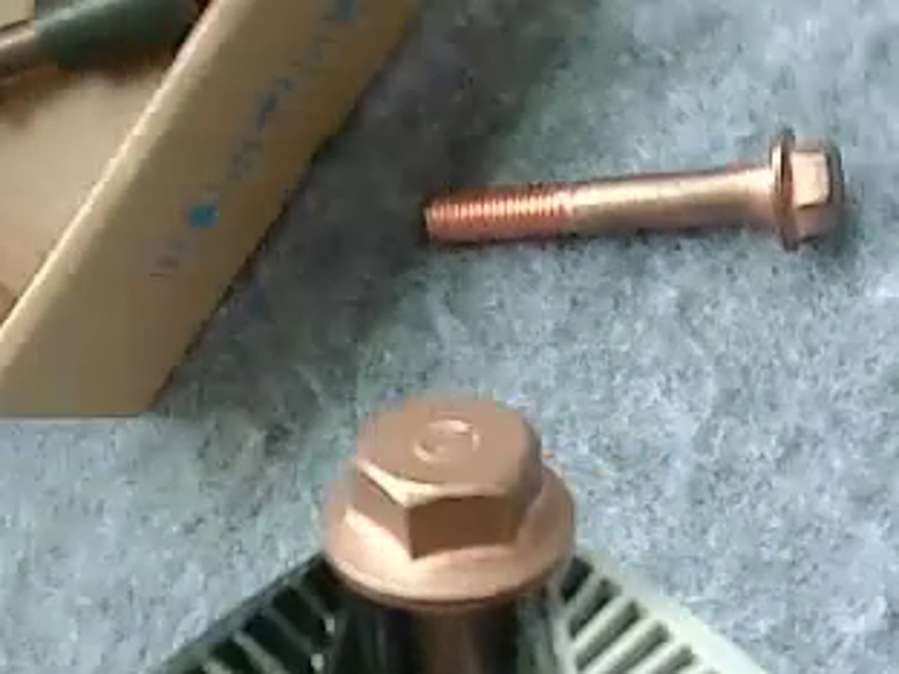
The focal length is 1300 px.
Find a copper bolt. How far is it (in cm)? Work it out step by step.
Position in the image: (793, 194)
Edges: (488, 190), (842, 190)
Span in the image = 842 - 488 = 354 px
True span ≈ 6.3 cm
Depth = focal length · true span / span in the image = 1300 · 6.3 / 354 = 23.1 cm
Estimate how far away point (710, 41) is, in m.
0.231
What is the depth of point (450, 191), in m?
0.245
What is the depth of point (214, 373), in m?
0.259
